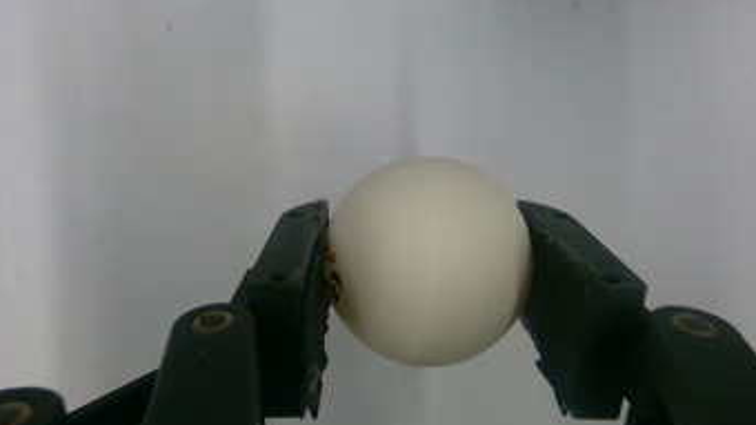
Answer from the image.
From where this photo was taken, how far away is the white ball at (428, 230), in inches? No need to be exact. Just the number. 3
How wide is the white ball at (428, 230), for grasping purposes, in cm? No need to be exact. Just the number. 3
